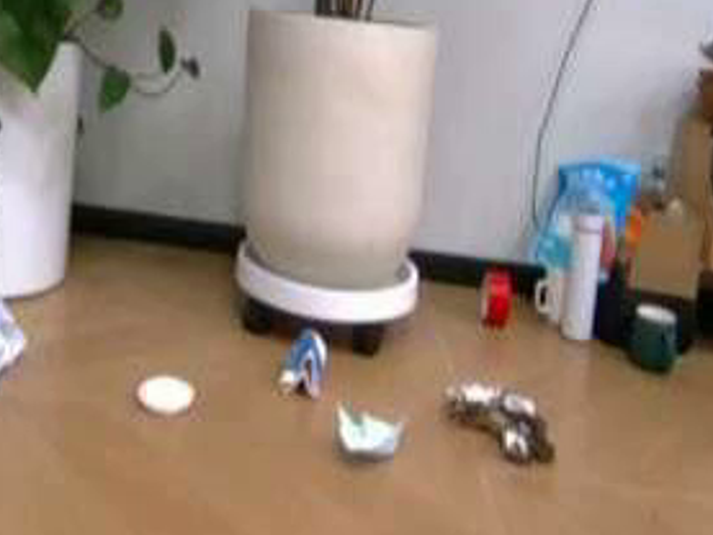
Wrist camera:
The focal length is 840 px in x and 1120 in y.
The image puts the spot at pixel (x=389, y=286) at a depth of 1.73 m.
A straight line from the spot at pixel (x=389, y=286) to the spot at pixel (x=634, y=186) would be 0.68 m long.
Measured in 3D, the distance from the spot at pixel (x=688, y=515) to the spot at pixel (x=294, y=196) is 0.78 m.
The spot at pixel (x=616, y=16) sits 2.08 m from the camera.
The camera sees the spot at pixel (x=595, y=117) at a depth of 2.12 m.
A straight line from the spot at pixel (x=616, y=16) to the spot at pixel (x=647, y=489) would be 1.01 m long.
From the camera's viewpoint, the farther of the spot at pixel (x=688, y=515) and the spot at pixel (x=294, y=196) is the spot at pixel (x=294, y=196).
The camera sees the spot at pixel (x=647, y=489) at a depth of 1.39 m.
